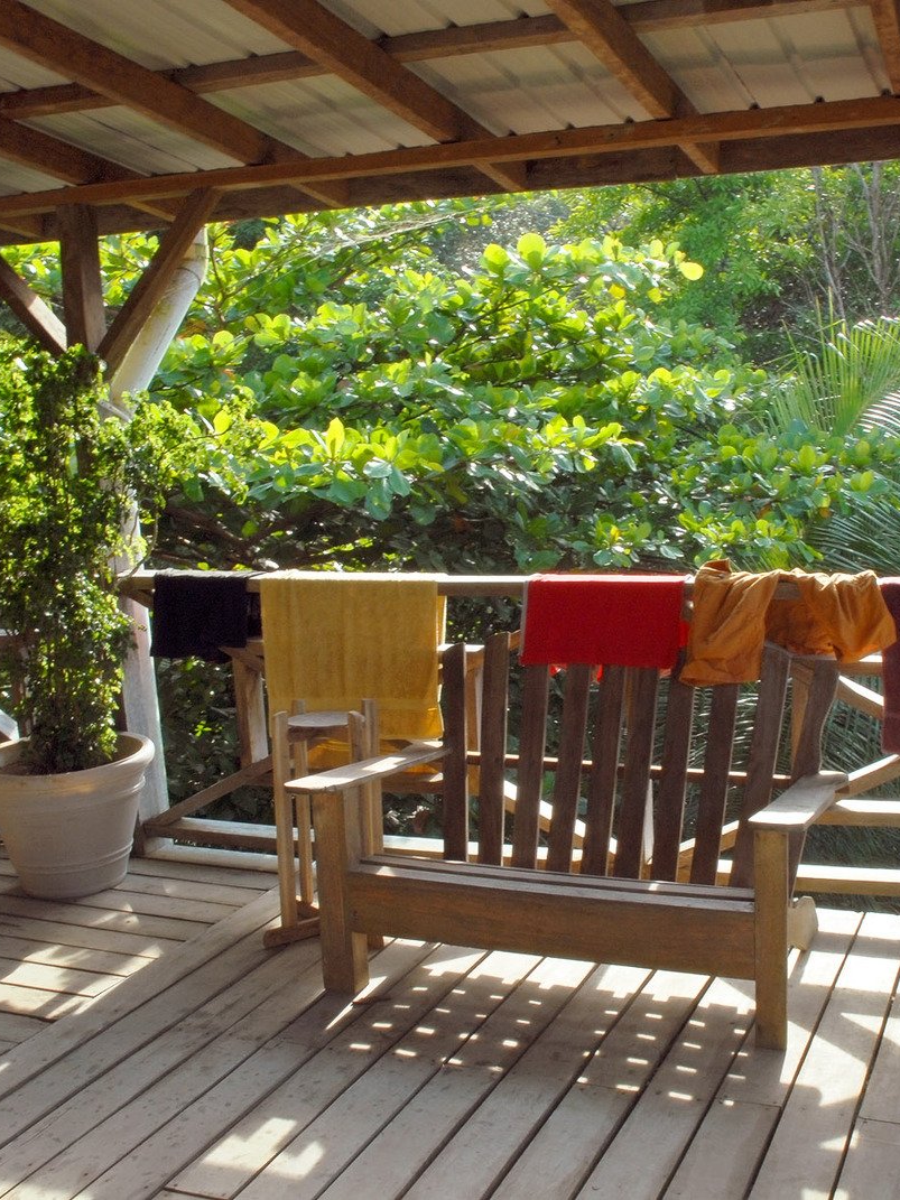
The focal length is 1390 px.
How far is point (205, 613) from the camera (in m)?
4.266
